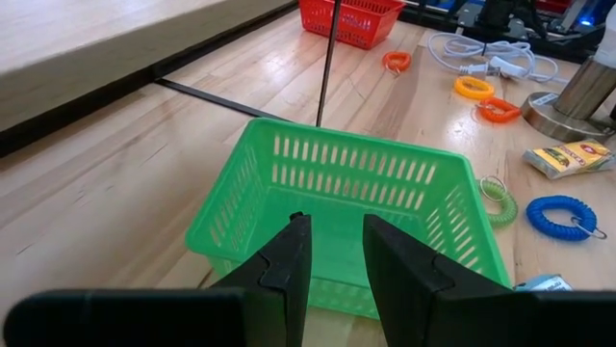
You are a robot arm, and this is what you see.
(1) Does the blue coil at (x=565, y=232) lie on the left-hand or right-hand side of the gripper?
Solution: right
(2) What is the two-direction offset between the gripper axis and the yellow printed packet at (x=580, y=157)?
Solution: right by 25.4 centimeters, down by 3.0 centimeters
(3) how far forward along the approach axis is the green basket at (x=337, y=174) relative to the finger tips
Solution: approx. 12.7 centimeters
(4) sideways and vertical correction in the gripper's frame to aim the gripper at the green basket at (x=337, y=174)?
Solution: right by 1.0 centimeters, down by 2.4 centimeters
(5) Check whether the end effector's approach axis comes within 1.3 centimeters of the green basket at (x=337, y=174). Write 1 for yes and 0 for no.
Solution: 0
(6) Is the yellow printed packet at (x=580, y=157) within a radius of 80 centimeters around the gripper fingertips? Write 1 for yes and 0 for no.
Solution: 1
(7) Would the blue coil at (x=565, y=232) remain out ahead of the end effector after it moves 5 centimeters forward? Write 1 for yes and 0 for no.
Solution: 1
